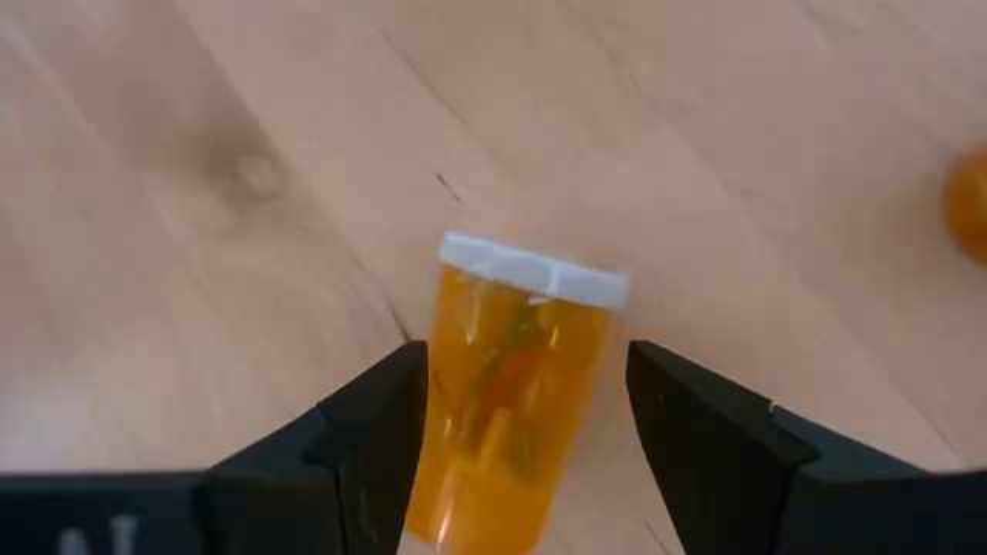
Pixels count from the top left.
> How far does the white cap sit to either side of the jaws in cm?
0.2 cm to the left
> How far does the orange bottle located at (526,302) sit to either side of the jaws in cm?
0.3 cm to the left
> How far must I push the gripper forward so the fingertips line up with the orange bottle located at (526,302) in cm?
1.5 cm
